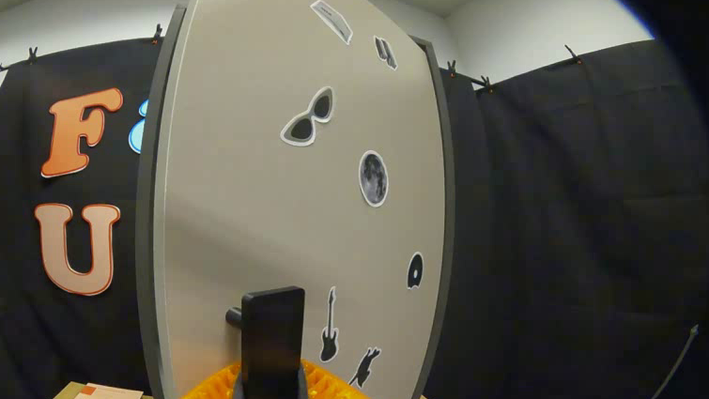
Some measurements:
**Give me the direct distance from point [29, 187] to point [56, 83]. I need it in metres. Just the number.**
0.428

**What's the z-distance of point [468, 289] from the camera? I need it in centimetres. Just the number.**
104.1

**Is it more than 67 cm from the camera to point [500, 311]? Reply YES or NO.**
YES

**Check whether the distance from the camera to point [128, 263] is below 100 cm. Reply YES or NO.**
YES

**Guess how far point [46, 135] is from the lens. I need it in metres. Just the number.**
0.556

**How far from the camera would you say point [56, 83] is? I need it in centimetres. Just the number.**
58.2

